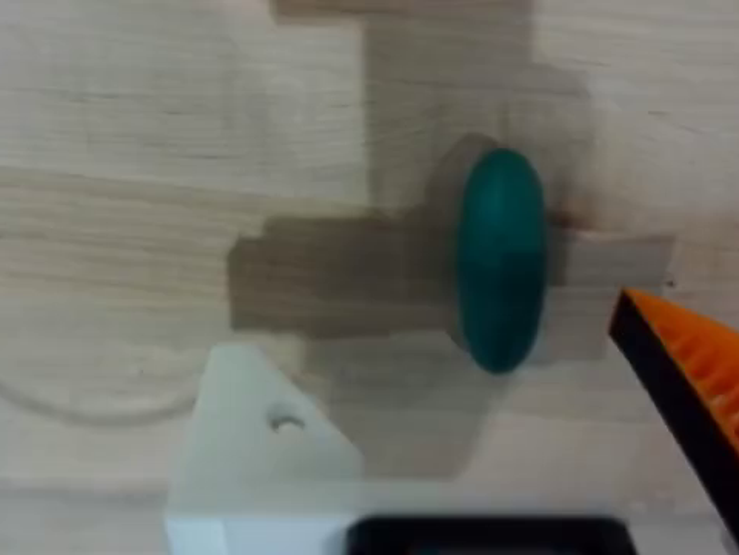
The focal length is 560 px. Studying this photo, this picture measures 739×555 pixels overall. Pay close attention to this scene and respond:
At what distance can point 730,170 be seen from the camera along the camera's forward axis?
22.6 cm

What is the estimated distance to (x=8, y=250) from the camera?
0.20 meters

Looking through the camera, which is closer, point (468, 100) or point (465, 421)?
point (468, 100)

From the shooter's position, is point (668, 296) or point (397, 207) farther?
point (668, 296)

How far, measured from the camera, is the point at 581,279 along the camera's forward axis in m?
0.24

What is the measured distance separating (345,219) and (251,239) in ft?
0.12

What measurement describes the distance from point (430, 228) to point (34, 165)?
0.14m

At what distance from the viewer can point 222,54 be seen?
186 mm

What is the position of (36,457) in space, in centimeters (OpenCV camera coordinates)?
(-14.4, 7.7, 23.9)

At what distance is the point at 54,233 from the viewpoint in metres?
0.20

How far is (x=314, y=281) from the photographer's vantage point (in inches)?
8.73

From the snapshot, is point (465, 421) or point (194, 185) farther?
point (465, 421)

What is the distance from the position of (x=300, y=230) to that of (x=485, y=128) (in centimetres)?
7.8

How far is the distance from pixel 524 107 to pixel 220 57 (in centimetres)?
10.8

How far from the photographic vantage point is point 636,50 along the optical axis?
0.665 ft

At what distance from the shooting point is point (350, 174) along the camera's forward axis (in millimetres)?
207

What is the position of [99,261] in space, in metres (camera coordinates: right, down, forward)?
(-0.101, -0.006, 0.207)

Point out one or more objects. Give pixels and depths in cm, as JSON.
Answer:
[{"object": "dark green vegetable", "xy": [502, 258], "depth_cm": 19.2}]
